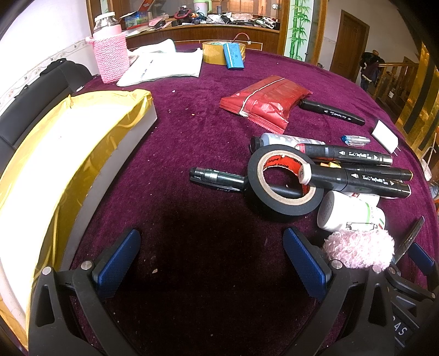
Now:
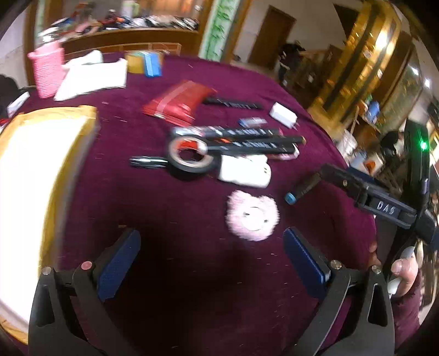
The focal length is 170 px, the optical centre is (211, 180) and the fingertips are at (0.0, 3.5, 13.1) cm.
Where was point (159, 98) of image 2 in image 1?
[243, 92]
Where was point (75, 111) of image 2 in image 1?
[125, 96]
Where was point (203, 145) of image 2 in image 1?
[306, 169]
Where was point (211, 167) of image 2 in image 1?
[312, 206]
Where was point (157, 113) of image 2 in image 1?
[241, 109]
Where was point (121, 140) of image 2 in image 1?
[184, 140]
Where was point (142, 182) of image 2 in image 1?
[202, 210]
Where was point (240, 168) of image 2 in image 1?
[354, 215]
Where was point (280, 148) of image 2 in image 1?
[397, 187]
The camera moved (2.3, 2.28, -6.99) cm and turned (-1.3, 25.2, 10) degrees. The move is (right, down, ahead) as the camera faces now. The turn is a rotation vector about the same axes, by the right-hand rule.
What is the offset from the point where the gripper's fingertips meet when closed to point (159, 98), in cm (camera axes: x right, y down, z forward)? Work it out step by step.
Same point in image 1: (243, 92)
Lens distortion: too large to triangulate
Depth ~ 25.6 cm
Right of the camera ~ -8.9 cm
Down from the camera ~ -13.9 cm
From the fingertips = (right, down, depth) - fingertips = (-8.9, -13.9, 25.6) - (0.0, 3.5, 13.1) = (-8.9, -17.4, 12.5) cm
Would the fingertips close on that exact spot? no
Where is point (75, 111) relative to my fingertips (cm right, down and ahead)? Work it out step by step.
Same point in image 1: (125, 96)
Lens distortion: too large to triangulate
Depth ~ 15.8 cm
Right of the camera ~ -18.1 cm
Down from the camera ~ -9.1 cm
From the fingertips = (right, down, depth) - fingertips = (-18.1, -9.1, 15.8) - (0.0, 3.5, 13.1) = (-18.1, -12.6, 2.7) cm
Would the fingertips close on that exact spot? no
